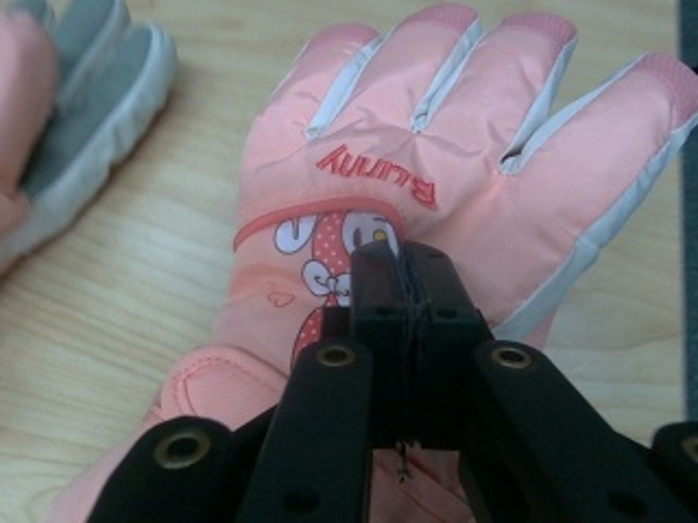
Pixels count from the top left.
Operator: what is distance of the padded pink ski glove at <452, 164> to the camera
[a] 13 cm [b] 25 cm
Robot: a
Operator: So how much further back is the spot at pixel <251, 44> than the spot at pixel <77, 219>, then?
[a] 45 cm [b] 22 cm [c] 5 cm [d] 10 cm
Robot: c
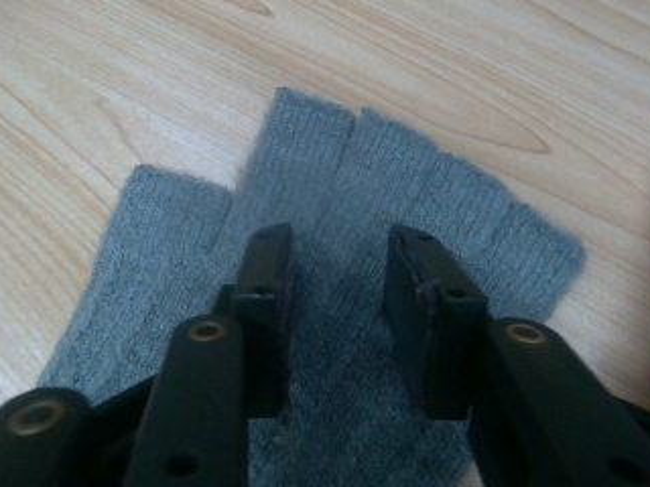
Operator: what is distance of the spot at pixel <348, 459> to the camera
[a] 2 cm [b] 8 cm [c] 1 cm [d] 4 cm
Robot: b
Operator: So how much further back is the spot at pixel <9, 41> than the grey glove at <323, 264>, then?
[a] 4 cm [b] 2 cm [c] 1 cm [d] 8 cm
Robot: a
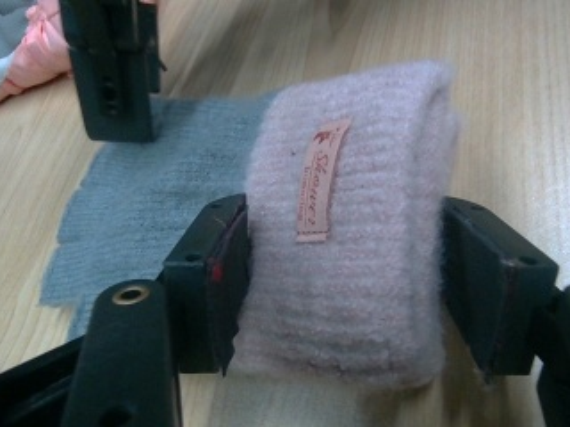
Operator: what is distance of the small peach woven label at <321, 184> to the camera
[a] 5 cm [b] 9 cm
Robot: b
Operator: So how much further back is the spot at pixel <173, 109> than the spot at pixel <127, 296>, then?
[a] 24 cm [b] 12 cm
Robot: b
